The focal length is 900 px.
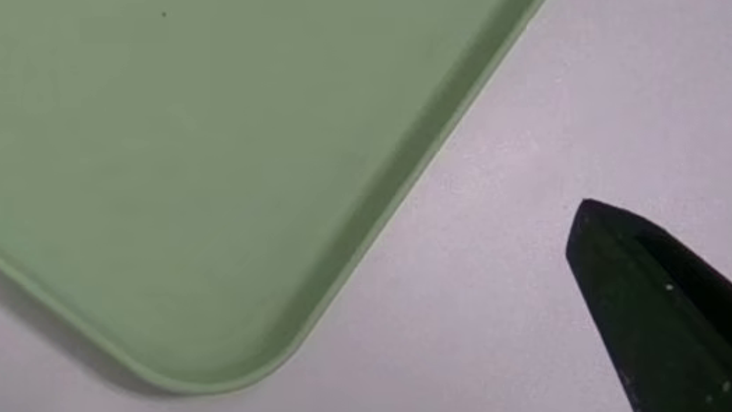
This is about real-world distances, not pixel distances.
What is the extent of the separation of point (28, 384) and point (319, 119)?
11.5 cm

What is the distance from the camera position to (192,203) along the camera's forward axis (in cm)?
25.6

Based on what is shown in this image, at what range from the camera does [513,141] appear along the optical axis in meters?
0.298

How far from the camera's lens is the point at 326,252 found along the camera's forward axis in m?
0.268

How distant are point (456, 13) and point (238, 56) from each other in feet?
0.232

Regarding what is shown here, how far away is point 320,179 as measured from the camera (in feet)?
0.889

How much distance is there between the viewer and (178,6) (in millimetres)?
261

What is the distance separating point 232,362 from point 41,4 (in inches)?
4.57

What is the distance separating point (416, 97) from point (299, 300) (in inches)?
2.86

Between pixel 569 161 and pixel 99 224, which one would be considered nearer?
pixel 99 224

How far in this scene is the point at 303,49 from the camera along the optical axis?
0.898 feet

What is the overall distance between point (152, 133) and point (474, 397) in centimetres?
12.5

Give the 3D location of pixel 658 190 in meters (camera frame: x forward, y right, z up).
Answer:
(0.315, 0.090, 0.004)

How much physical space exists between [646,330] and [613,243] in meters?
0.012

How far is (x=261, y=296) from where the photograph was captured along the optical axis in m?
0.260

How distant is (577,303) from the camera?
300 millimetres

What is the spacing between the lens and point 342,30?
279mm

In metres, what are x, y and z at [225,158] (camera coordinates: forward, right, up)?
(0.261, -0.041, 0.014)

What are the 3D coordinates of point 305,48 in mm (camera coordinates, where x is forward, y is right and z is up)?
(274, -19, 47)

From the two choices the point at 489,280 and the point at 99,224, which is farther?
the point at 489,280
